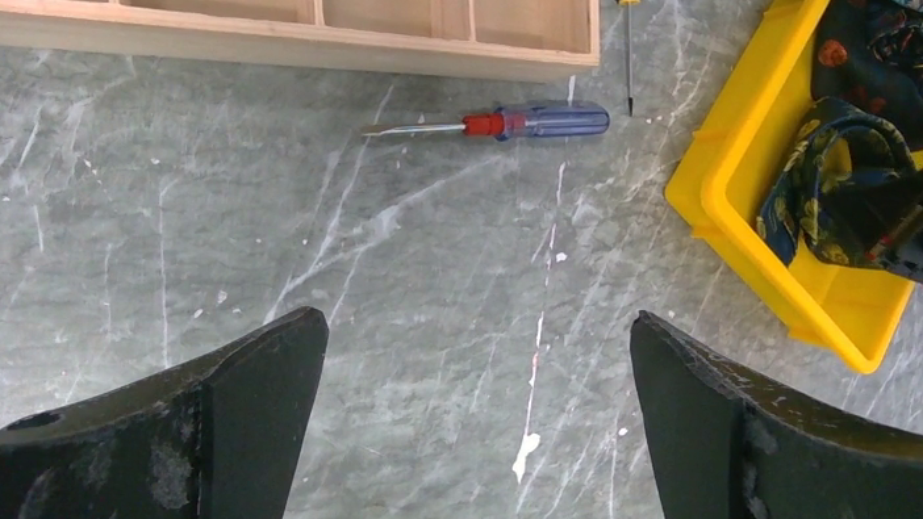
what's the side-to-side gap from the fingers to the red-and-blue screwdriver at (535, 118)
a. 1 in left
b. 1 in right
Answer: b.
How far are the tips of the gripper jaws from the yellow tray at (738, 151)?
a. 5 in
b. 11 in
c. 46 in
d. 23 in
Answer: b.
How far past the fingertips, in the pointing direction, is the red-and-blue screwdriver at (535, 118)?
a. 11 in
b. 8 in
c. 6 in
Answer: b.
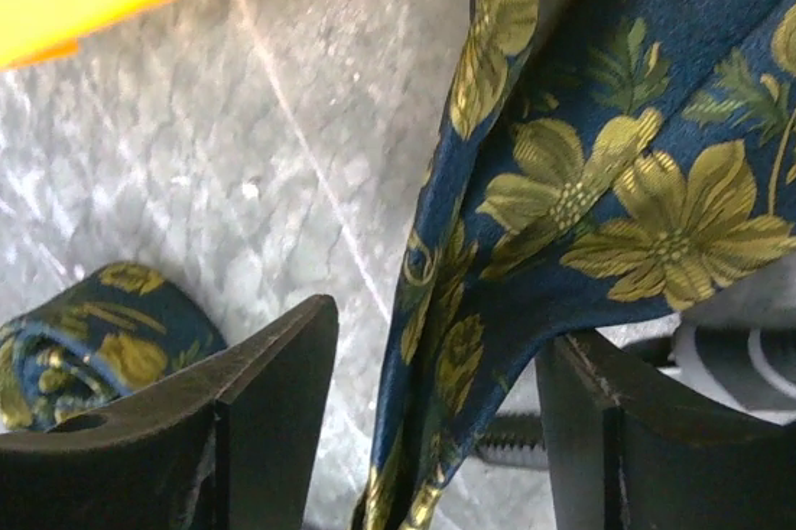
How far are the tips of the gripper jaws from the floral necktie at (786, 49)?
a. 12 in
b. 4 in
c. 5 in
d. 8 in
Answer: b.
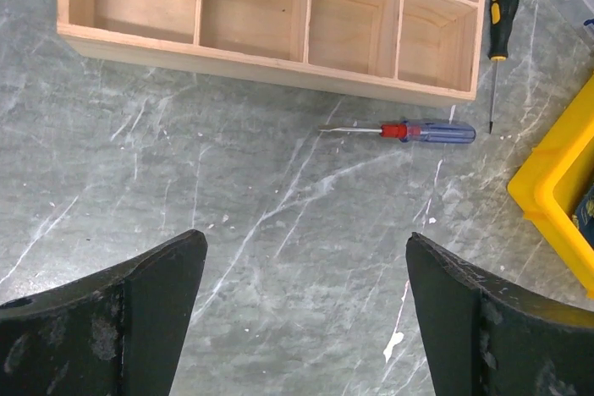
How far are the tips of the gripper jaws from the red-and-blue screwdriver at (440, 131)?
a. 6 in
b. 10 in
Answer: b.
